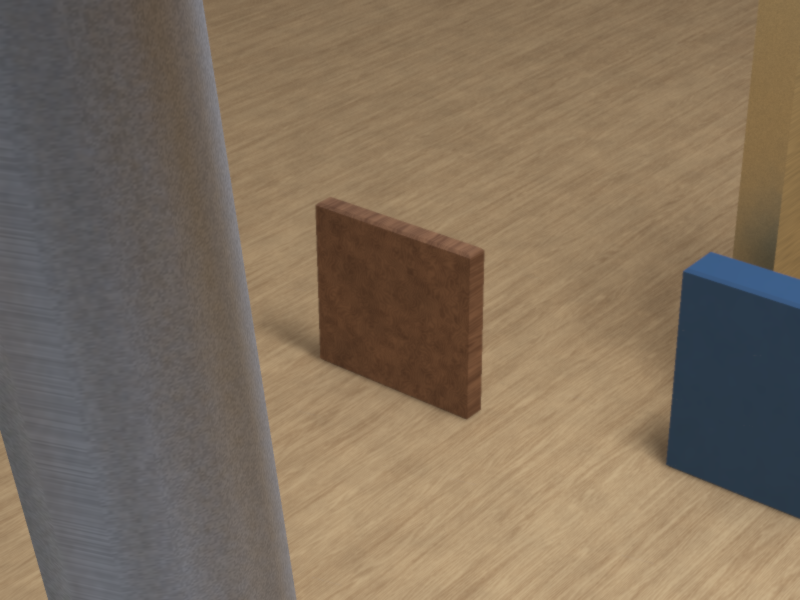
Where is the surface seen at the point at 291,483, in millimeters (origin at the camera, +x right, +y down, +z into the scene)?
(-139, 235, 2075)

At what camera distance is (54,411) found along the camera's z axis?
12.13 inches

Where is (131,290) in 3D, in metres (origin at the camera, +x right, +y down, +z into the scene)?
(-0.049, -0.002, 0.293)

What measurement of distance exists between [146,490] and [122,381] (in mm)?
27

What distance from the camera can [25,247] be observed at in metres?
0.285

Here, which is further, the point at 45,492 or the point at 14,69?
the point at 45,492

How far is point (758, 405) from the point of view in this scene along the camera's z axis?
77.66 inches

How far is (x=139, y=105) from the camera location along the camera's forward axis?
27.6 centimetres

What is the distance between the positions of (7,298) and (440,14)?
3.525 meters

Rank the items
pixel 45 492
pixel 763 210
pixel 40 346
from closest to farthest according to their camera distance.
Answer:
pixel 40 346 < pixel 45 492 < pixel 763 210

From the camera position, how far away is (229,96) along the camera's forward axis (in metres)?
3.293

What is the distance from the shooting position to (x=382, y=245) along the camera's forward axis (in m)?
2.180

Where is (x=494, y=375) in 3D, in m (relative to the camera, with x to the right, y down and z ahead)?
(0.135, 0.108, 2.311)

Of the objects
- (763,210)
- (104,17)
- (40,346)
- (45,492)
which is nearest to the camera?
(104,17)

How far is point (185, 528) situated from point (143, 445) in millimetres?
25

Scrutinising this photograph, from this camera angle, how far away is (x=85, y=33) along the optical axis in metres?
0.264

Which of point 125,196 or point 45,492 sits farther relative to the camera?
point 45,492

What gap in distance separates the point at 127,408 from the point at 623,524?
1737 mm

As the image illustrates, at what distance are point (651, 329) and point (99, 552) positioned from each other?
2144 mm

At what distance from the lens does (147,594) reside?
33.5 centimetres

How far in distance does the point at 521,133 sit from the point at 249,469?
9.223ft

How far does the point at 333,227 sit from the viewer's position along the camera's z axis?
7.309 feet
